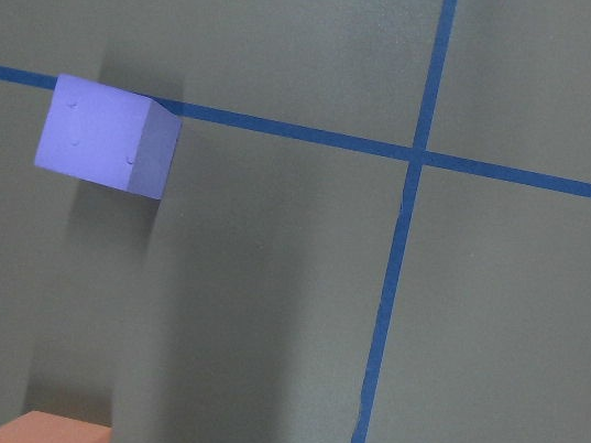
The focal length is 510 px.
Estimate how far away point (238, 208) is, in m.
0.372
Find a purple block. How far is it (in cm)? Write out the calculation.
Pixel: (110, 137)
Edge pixels: (97, 182), (123, 90)
Size in pixels = √((123 - 97)² + (182 - 90)²) = 96 px
True size ≈ 5.9 cm
Depth = focal length × true size / size in pixels = 510 × 5.9 / 96 = 31.3 cm
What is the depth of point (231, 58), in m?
0.374
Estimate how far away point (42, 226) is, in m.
0.374
